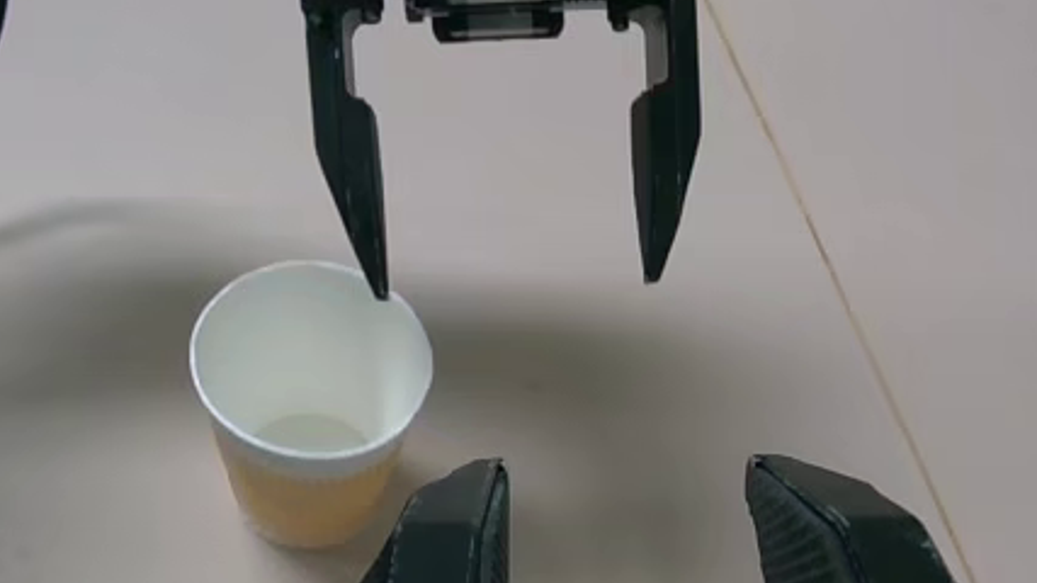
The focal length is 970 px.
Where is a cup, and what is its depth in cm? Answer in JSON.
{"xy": [309, 365], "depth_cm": 33.9}
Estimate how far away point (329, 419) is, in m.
0.357
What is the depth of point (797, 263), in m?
0.491
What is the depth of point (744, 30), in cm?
59.3
